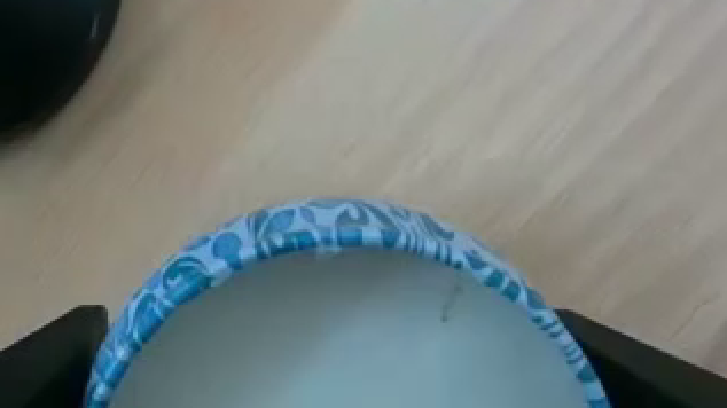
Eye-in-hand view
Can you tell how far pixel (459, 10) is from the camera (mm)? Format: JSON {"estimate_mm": 149}
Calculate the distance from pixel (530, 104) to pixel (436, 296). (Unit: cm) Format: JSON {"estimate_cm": 8.3}
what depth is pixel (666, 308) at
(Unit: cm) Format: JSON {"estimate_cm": 16.0}
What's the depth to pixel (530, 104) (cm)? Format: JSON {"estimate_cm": 15.2}
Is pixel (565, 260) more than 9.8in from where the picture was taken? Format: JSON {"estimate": false}
